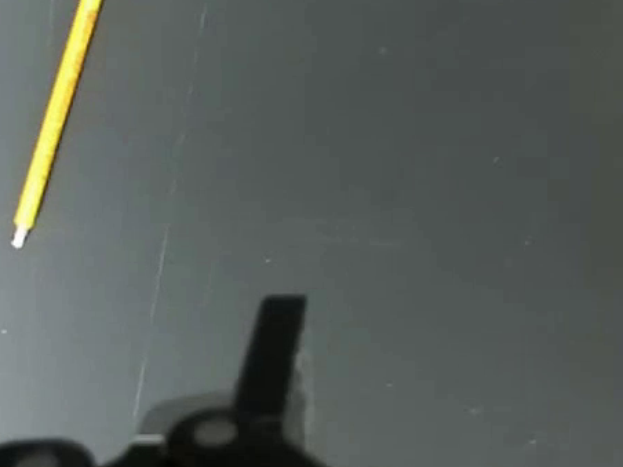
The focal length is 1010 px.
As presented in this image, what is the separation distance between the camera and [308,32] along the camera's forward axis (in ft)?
1.558

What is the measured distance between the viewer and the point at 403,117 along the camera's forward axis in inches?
19.89

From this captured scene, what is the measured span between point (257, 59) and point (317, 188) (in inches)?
2.91

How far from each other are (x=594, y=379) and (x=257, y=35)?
0.990ft

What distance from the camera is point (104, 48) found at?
457 mm

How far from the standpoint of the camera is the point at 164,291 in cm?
51.4

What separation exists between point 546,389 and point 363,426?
0.115 metres

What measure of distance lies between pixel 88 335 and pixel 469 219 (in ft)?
0.671

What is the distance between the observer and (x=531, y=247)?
0.556 m

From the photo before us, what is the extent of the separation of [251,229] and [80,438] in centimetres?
14.3

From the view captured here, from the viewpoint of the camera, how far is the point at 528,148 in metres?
0.529

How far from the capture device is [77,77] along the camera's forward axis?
45.9 centimetres

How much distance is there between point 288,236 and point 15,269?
131 millimetres

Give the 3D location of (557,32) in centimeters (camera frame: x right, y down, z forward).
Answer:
(12.6, -10.3, 50.5)

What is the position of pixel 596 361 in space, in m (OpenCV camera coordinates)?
(0.173, 0.078, 0.602)

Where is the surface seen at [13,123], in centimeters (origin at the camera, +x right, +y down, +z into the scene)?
(-13.1, -4.9, 46.1)

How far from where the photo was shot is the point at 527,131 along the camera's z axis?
0.525 meters

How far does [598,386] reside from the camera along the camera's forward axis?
0.610 meters
